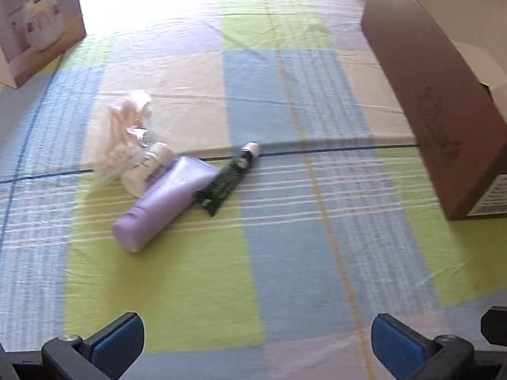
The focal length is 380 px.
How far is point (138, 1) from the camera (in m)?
0.499
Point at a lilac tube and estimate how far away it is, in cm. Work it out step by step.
Pixel: (168, 198)
Edges: (149, 187), (177, 216)
Apparent span = √((177 - 149)² + (216 - 187)²) = 40 px
Physical span ≈ 3.3 cm
Distance = focal length × physical span / apparent span = 380 × 3.3 / 40 = 31.4 cm
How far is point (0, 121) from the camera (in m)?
0.353
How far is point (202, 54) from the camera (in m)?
0.425
